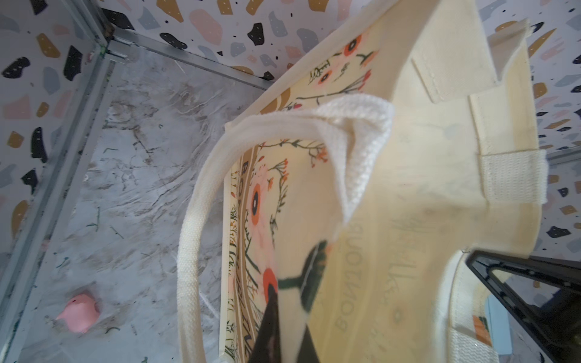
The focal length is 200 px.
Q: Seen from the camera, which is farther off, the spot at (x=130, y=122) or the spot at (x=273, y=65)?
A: spot at (x=273, y=65)
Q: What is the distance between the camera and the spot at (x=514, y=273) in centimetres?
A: 16.0
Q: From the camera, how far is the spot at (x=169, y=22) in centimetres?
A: 37.3
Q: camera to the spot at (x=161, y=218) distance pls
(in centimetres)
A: 34.4
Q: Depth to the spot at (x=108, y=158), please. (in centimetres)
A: 33.7
